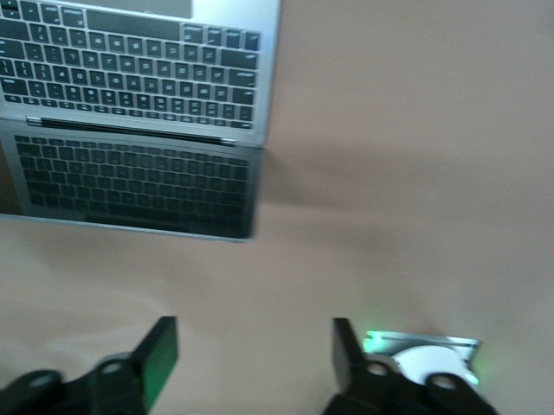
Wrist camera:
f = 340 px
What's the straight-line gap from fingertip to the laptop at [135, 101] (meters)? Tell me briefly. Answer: 0.31 m.
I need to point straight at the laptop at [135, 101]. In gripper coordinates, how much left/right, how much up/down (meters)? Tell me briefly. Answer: Shift 0.15 m to the left and 0.15 m up.
